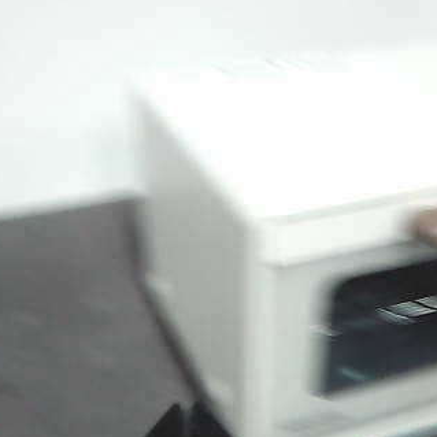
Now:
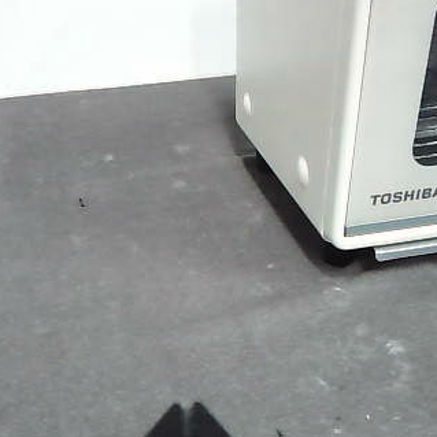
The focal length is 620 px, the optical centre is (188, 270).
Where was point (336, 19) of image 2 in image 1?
[233, 301]
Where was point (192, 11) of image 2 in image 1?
[102, 144]
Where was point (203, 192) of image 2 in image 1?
[121, 368]
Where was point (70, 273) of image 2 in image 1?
out of view
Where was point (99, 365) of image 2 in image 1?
out of view
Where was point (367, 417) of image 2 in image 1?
out of view
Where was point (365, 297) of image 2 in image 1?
out of view
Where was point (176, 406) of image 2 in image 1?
on the gripper
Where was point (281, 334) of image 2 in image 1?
out of view
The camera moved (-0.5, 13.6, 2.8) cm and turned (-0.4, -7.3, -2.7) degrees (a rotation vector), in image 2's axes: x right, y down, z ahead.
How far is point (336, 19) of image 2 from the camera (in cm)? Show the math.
Match in image 1: (233, 301)
Lens distortion: small
Corrected for the turn = (233, 301) rotated by (0.4, 7.3, 2.7) degrees = (312, 301)
Disparity in y = 301 - 19 = 282 px
Pixels from centre = 301 - 270 = 31 px
Depth = (focal length · move down - pixels from centre · move ahead) / disparity = (620 · 13.6 - 31 · 2.8) / 282 = (8432 - 86.8) / 282 = 8345.2 / 282 = 29.6 cm
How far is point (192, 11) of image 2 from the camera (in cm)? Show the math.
Match in image 1: (102, 144)
Lens distortion: small
Corrected for the turn = (102, 144) rotated by (0.4, 7.3, 2.7) degrees = (188, 139)
Disparity in y = 139 - 11 = 128 px
Pixels from centre = 139 - 270 = -131 px
Depth = (focal length · move down - pixels from centre · move ahead) / disparity = (620 · 13.6 - (-131) · 2.8) / 128 = (8432 - (-366.8)) / 128 = 8798.8 / 128 = 68.7 cm
